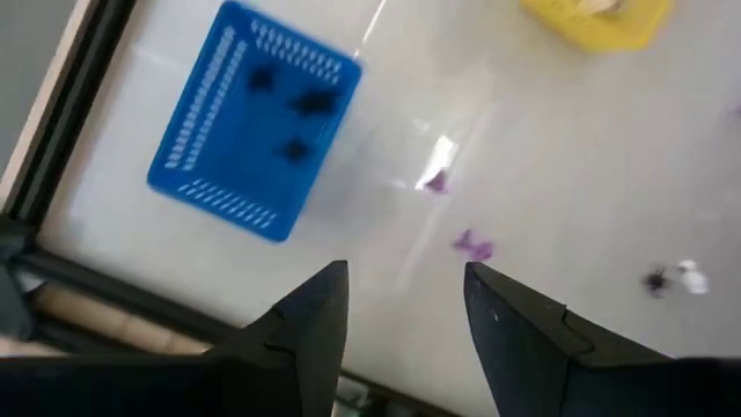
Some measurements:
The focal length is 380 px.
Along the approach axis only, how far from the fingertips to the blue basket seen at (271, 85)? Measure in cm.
24.8
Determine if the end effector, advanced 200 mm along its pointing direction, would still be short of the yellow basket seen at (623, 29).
yes
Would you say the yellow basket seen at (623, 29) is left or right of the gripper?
right
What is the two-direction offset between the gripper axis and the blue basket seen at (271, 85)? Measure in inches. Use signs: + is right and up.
-4.0, 1.9
